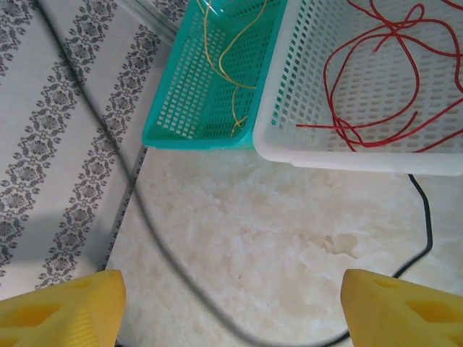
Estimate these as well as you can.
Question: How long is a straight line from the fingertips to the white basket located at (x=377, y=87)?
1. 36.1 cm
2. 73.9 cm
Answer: 1

